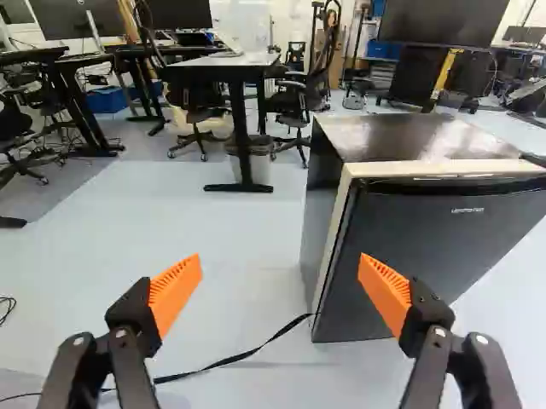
Q: Quick one: depth of the spot at (234, 95)?
A: 41.1 in
Q: Quick one: depth of the spot at (408, 256)?
A: 19.1 in
Q: Quick one: depth of the dark door @ (436, 247)?
A: 18.5 in
Q: Quick one: depth of the spot at (134, 204)?
A: 62.7 in
Q: Quick one: depth of the spot at (384, 372)?
A: 31.0 in
Q: Quick one: depth of the spot at (120, 231)?
A: 53.9 in
Q: Given the spot at (117, 222) and the spot at (379, 119), return the one farther from the camera.
A: The spot at (117, 222)
Q: From the spot at (384, 372), how far is the dark door @ (436, 247)?
A: 24.9 in
